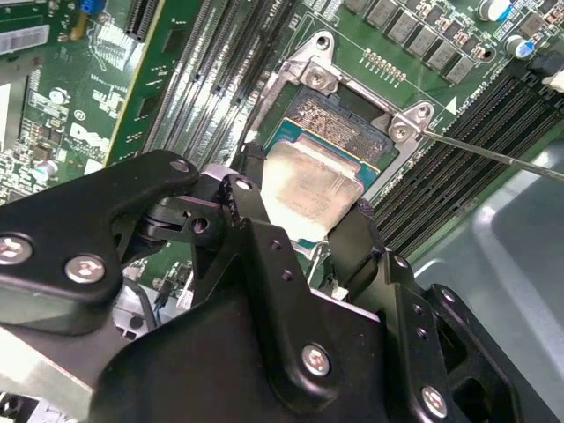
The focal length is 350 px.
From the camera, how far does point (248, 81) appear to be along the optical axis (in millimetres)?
155

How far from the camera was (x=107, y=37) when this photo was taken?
148 millimetres

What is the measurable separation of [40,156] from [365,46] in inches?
6.63

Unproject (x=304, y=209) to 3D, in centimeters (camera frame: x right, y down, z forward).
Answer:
(1.0, 0.0, 14.9)

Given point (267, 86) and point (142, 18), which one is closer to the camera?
point (142, 18)

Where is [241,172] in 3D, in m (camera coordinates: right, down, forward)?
(-0.014, -0.014, 0.126)

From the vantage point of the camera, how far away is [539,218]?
0.528 ft

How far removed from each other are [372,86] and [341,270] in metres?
0.08

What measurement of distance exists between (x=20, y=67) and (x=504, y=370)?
18.0 cm

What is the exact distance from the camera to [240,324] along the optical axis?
2.73 inches

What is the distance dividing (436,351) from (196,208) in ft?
0.24

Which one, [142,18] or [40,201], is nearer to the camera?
[40,201]

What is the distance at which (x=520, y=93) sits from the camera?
151 millimetres

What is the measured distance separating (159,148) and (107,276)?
0.406 feet

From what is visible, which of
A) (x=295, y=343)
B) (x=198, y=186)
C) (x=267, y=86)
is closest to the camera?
(x=295, y=343)

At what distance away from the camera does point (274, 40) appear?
0.474 feet

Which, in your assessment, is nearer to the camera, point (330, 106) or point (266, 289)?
point (266, 289)

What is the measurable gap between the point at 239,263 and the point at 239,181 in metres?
0.04

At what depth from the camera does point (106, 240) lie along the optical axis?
0.221 feet

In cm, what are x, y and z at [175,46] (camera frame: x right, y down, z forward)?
(-4.1, -6.5, 13.8)

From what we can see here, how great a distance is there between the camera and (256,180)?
0.408 ft

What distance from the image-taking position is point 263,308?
69mm

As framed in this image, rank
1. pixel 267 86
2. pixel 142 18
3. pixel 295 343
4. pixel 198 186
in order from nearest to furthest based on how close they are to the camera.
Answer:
pixel 295 343
pixel 198 186
pixel 142 18
pixel 267 86
